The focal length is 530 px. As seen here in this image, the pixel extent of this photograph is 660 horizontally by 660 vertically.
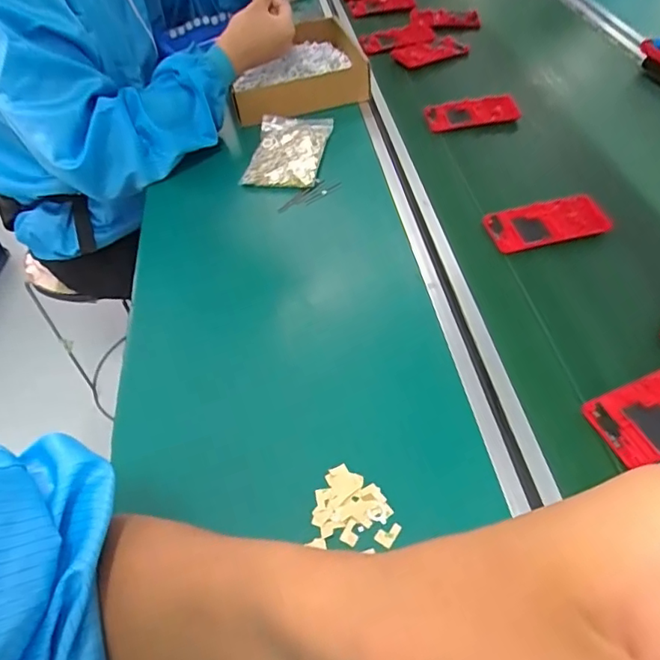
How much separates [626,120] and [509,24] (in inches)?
13.78

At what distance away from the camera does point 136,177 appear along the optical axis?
0.690m

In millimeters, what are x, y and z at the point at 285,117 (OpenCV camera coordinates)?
(-64, -303, 761)

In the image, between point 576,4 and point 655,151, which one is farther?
point 576,4

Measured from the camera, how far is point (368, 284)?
76.3 centimetres

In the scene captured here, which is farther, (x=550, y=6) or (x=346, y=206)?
(x=550, y=6)

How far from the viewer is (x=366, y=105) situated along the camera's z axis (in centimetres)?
79.6

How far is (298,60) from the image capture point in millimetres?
825

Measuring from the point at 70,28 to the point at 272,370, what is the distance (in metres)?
0.507

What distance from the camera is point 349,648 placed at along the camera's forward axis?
0.132 metres

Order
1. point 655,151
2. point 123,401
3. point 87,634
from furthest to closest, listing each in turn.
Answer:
1. point 655,151
2. point 123,401
3. point 87,634

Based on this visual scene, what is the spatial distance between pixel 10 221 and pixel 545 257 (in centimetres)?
87.1

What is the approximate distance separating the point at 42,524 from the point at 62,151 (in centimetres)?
52.5

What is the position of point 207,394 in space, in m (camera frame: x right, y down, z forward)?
(-0.185, 0.098, 0.806)

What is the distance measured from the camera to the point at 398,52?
904 mm

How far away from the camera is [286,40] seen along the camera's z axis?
30.76 inches

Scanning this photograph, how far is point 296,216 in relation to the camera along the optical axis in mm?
661

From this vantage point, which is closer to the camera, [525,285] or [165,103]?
[525,285]

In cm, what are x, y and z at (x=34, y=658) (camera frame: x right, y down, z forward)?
(-12.7, 14.2, 22.9)

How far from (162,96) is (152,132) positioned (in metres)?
0.061

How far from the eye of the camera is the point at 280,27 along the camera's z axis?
29.31 inches

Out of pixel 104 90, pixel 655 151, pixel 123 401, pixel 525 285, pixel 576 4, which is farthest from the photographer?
pixel 576 4

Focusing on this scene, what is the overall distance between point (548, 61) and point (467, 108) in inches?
16.08
